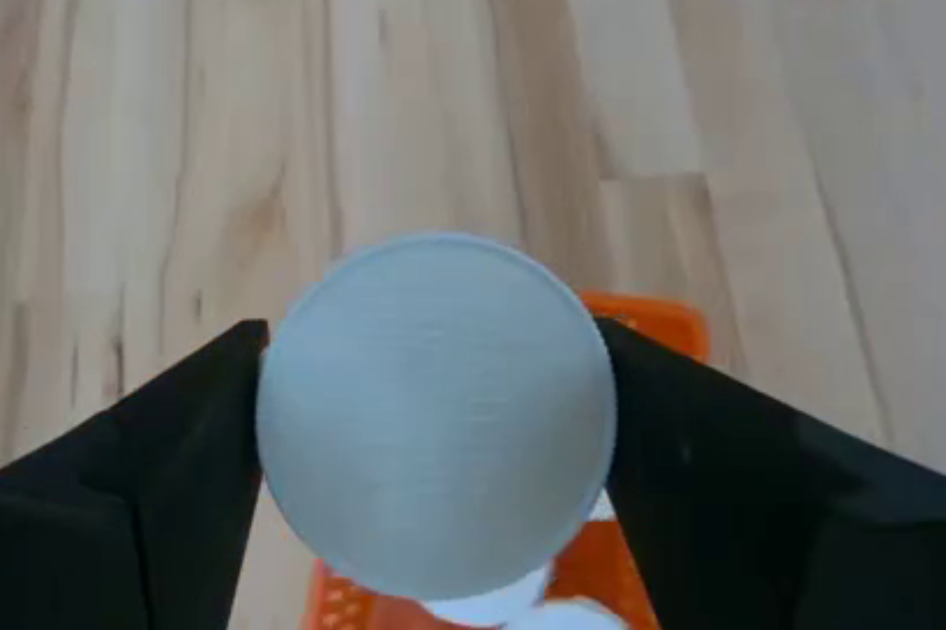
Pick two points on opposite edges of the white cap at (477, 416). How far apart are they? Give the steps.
True span: about 4.4 cm
Endpoints: (257, 416), (614, 416)
Span in the image = 614 - 257 = 357 px
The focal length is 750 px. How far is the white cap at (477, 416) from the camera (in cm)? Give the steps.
Distance = focal length * true span / span in the image = 750 * 4.4 / 357 = 9.2 cm
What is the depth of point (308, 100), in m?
0.348
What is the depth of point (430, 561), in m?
0.091
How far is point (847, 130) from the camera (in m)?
0.311
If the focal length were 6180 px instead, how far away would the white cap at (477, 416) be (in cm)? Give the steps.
Distance = focal length * true span / span in the image = 6180 * 4.4 / 357 = 76.2 cm
